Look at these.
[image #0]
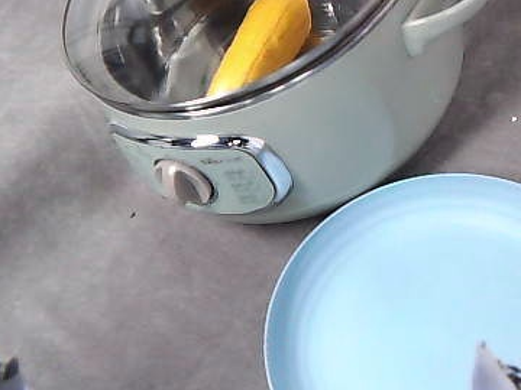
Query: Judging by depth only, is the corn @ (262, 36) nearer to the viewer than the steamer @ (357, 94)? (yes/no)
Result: no
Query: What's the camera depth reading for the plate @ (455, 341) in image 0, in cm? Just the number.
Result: 37.0
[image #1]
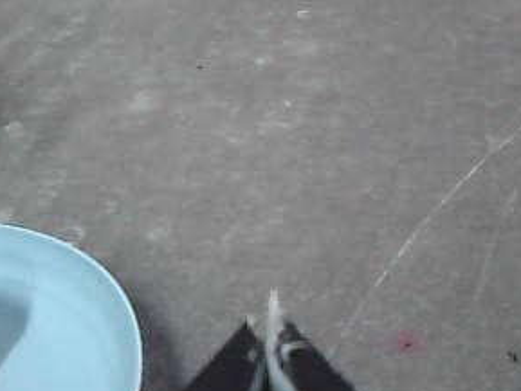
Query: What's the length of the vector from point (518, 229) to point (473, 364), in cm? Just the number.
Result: 8.6
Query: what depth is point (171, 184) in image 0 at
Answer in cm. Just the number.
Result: 40.0
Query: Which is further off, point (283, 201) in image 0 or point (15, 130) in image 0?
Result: point (15, 130) in image 0
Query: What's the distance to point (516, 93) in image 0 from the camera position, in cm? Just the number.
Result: 45.6
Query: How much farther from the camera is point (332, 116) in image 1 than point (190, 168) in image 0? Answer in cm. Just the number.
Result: 6.5
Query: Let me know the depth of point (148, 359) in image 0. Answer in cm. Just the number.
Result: 44.3
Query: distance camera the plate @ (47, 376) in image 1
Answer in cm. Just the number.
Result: 29.5
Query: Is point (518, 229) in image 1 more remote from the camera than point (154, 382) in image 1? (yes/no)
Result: yes
